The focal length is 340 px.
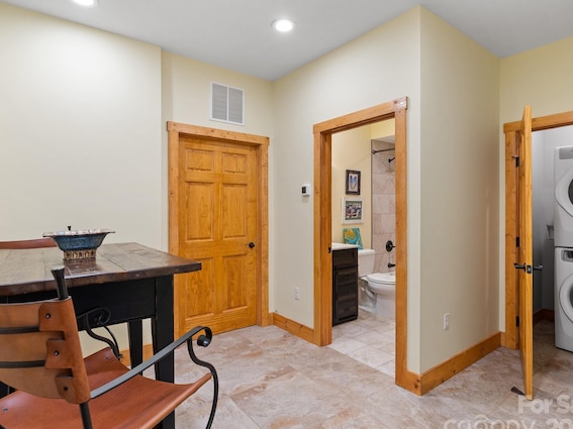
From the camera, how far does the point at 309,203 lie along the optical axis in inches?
127

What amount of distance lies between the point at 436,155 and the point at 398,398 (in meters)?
1.68

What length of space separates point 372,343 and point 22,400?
2688 mm

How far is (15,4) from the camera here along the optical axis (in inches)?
93.7

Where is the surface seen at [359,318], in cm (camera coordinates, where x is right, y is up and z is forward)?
(85, -120, 394)

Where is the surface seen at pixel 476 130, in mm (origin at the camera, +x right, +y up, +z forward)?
(1586, 700, 2788)

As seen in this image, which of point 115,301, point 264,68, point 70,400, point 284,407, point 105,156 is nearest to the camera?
point 70,400

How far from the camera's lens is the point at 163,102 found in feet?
10.2

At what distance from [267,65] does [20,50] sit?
190 centimetres

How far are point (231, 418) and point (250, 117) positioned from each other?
106 inches

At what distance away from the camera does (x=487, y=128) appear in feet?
9.57

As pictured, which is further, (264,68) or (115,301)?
(264,68)

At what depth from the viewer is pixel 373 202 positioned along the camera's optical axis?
15.7 ft

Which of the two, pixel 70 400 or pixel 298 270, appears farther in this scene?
pixel 298 270

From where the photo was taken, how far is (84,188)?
104 inches

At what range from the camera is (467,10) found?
2.34 meters

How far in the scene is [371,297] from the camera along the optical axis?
4259mm

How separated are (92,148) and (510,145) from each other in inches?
138

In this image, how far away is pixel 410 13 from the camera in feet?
7.65

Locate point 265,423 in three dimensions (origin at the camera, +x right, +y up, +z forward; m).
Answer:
(-0.12, -1.23, 2.02)

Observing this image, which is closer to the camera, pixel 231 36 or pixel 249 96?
pixel 231 36

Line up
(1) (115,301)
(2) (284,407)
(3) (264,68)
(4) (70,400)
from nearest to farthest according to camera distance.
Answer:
(4) (70,400)
(1) (115,301)
(2) (284,407)
(3) (264,68)

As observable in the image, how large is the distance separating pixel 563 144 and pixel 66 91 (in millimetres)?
4683
